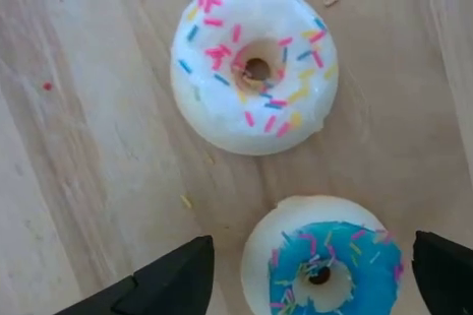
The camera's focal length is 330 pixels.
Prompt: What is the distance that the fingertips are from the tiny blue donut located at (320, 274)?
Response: 1.1 cm

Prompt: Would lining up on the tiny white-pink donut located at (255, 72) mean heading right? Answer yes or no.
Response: no

